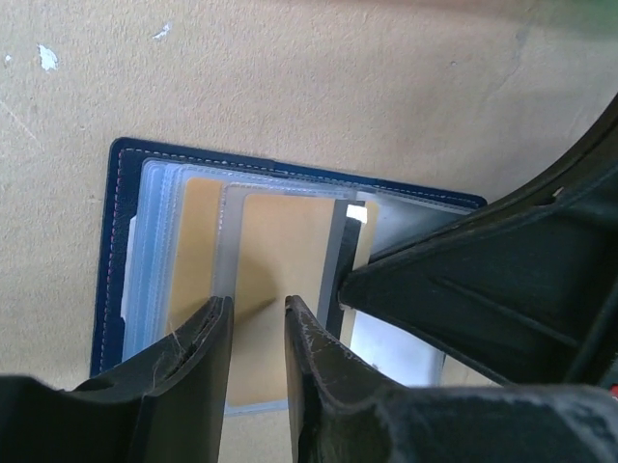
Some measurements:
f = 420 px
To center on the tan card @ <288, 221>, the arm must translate right.
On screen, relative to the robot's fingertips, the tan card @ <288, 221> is higher.
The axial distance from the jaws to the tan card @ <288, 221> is 3.4 centimetres.
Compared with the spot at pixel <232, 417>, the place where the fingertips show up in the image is higher.
